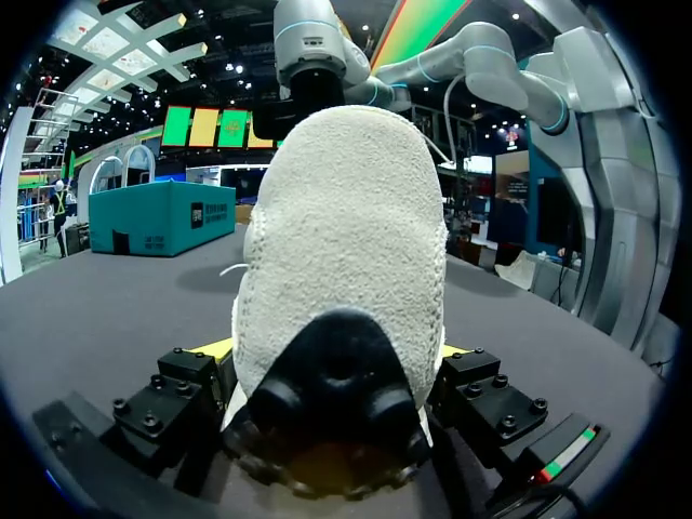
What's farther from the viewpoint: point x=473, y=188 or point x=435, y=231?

Point x=473, y=188

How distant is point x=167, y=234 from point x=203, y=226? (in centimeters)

13.7 cm

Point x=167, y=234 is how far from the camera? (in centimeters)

32.9 cm

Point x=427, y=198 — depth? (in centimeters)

6.5 cm

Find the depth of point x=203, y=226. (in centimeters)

46.3 cm

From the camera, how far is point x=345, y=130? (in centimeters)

6.5 cm

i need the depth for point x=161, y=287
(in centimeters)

21.6 cm

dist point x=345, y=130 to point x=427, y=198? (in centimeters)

3.4 cm

